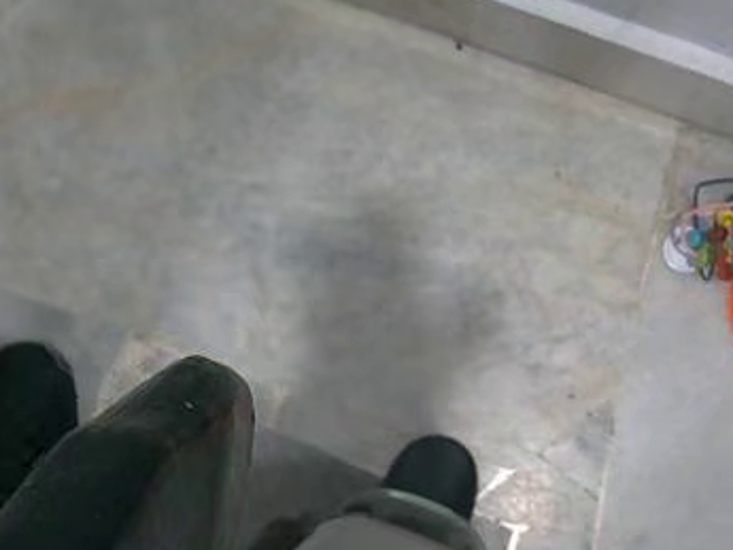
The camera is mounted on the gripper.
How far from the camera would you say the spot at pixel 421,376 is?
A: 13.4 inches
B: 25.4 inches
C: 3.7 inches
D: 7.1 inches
B

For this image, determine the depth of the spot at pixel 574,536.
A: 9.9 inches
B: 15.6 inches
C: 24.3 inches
C

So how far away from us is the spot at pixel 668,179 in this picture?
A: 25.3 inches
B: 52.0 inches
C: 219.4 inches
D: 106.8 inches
A

